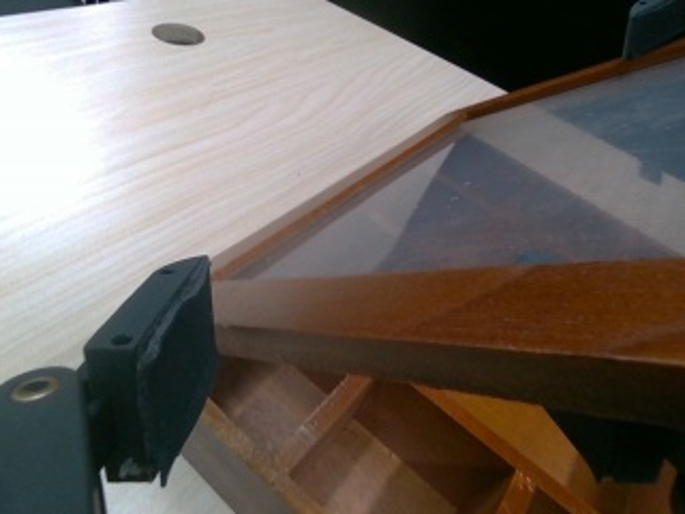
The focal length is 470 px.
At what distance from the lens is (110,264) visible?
0.238 metres

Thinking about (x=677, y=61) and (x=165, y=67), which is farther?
(x=165, y=67)

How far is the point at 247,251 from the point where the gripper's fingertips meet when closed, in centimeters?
9.5

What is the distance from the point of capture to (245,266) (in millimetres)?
193

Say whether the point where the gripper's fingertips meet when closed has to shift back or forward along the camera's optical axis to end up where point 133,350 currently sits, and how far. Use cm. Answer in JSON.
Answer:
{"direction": "back", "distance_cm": 4.7}

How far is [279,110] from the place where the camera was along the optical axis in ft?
1.272

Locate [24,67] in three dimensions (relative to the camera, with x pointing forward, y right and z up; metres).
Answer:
(0.340, -0.244, 0.145)

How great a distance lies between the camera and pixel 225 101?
0.376 m

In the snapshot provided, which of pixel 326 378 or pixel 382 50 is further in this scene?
pixel 382 50

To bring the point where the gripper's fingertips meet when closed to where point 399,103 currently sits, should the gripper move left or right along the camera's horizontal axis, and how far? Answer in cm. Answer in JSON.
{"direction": "right", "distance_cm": 5.1}

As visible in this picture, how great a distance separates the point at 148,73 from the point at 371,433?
1.101 feet

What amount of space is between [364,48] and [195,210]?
338 millimetres

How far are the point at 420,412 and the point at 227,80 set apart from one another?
335 millimetres

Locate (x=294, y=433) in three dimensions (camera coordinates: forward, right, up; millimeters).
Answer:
(150, -16, -57)

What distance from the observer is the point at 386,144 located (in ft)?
1.285

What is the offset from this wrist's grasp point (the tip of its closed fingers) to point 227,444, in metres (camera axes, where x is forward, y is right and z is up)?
(0.029, -0.039, -0.051)

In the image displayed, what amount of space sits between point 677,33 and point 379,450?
248 mm

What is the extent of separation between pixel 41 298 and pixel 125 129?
15.2 cm

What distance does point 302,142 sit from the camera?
36.3 centimetres

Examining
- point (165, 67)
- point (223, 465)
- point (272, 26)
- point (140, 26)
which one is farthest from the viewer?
point (272, 26)

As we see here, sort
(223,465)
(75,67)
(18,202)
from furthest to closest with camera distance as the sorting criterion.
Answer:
(75,67)
(18,202)
(223,465)

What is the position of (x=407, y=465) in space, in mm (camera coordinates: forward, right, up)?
(203, 28, -91)

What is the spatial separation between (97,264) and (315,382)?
12.9 cm

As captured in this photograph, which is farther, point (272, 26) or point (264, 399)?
point (272, 26)

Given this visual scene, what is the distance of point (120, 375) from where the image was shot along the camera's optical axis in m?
0.067

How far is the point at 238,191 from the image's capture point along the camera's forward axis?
30.4 cm

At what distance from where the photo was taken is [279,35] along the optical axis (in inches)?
19.40
